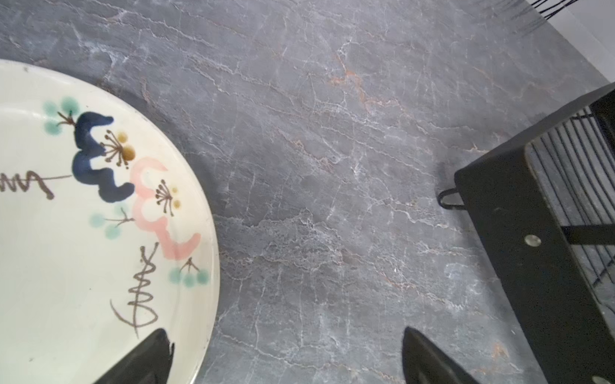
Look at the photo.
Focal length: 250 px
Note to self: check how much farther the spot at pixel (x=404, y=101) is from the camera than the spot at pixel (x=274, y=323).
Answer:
0.086 m
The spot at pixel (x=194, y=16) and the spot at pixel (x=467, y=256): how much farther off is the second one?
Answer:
0.059 m
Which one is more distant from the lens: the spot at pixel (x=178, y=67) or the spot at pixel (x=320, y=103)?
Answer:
The spot at pixel (x=320, y=103)
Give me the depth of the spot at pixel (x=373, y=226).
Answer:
0.203 m
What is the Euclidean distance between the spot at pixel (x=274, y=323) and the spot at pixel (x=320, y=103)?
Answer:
0.157 m
